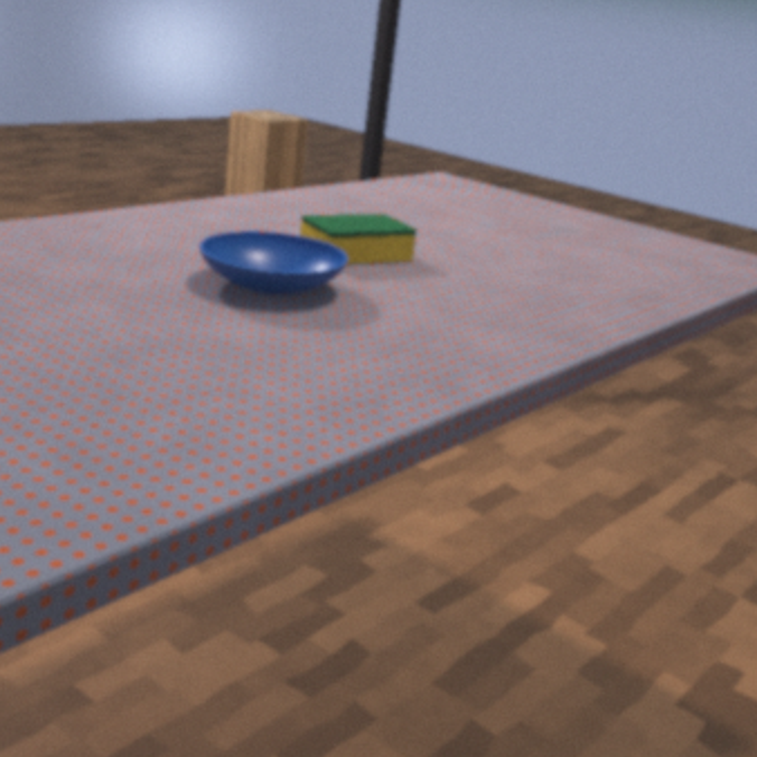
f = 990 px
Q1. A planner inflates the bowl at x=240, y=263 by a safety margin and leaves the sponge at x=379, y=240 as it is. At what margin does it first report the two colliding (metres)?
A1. 0.033

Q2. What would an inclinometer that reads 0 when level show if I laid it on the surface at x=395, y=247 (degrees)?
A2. 89

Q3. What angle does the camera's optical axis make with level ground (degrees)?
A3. 22

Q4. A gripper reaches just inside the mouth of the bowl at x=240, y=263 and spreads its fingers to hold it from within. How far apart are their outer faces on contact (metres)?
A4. 0.132

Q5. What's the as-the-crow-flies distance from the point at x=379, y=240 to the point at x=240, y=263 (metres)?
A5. 0.160

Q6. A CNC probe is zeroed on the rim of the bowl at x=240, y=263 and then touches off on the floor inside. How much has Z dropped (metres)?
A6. 0.032

